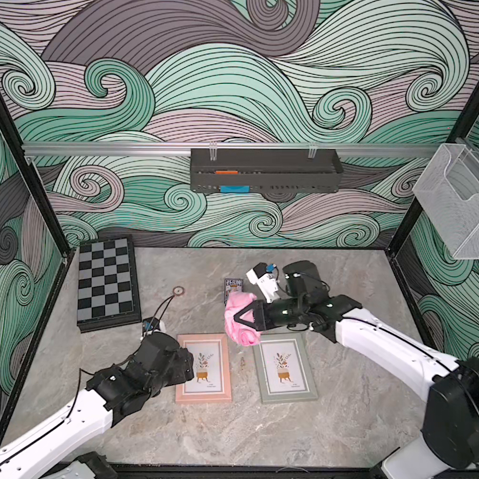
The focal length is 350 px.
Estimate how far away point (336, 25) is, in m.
0.768
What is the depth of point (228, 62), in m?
0.818
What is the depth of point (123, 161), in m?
1.022
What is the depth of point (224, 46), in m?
0.796
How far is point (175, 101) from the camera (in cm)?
89.2
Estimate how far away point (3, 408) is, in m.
0.917
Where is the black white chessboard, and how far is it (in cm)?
(108, 291), 106.6 cm
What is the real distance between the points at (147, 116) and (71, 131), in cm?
21.9
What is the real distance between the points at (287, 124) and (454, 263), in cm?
60.7
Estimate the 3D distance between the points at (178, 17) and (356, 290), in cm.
89.1
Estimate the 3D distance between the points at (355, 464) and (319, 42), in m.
0.974
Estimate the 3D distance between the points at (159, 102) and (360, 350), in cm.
76.0
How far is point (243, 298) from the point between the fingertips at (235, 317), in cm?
5.3
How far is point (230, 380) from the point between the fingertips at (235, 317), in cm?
19.6
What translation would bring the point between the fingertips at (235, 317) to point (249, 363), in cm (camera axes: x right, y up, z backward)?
4.6, -14.5, -13.6
